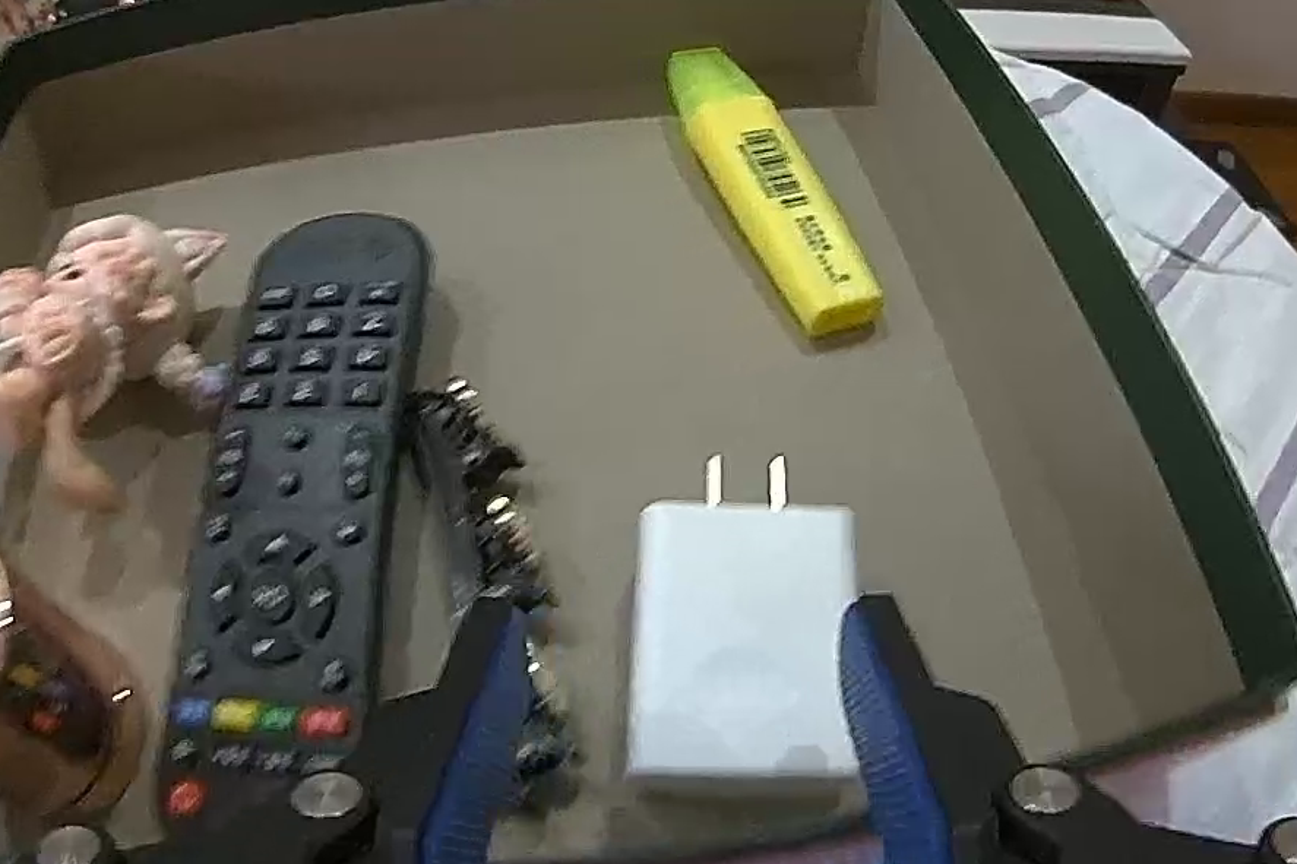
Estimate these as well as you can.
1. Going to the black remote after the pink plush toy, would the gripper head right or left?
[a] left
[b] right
b
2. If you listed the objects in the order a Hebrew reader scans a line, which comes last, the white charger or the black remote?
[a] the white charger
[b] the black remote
b
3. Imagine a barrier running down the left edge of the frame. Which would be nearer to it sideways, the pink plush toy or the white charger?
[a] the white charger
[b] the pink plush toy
b
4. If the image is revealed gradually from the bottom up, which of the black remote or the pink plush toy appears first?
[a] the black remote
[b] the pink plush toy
a
